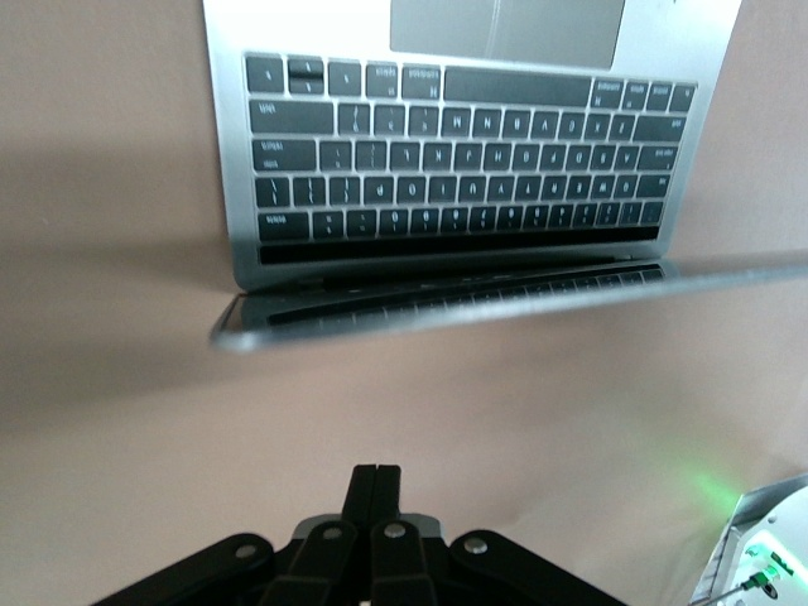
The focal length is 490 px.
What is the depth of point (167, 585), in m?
0.097
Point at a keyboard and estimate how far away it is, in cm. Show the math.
Pixel: (383, 158)
Endpoints: (470, 67), (470, 250)
Apparent span = 250 − 67 = 183 px
Real span ≈ 10.3 cm
Distance from the camera = focal length × real span ÷ apparent span = 490 × 10.3 ÷ 183 = 27.6 cm
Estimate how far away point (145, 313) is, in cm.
26.4
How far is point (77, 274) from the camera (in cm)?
24.4
